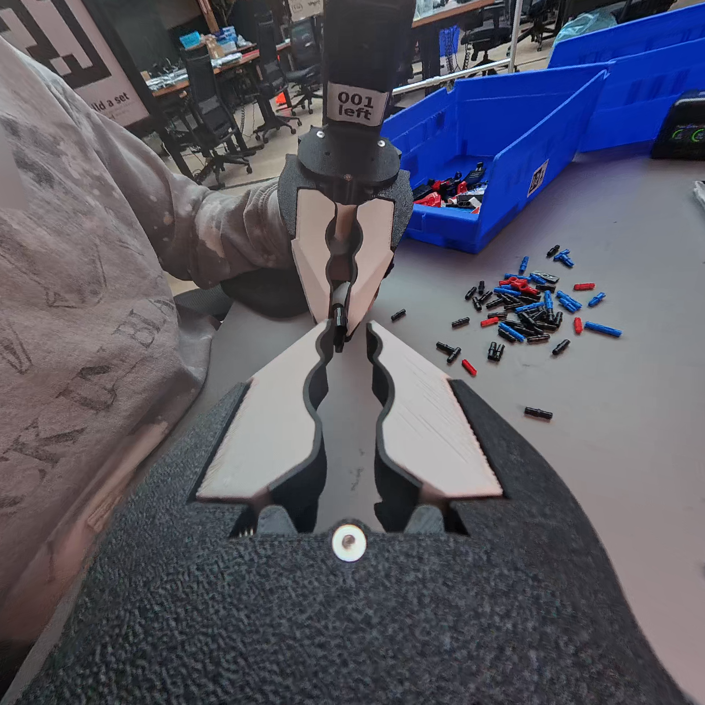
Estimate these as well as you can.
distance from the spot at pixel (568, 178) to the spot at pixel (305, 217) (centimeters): 41.5
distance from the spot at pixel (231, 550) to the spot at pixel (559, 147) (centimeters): 49.7
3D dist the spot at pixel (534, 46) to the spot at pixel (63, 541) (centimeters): 635.1
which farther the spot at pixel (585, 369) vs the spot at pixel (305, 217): spot at pixel (585, 369)
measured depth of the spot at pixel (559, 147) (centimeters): 35.7
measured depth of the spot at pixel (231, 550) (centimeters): 5.0
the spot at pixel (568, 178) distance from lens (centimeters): 40.1
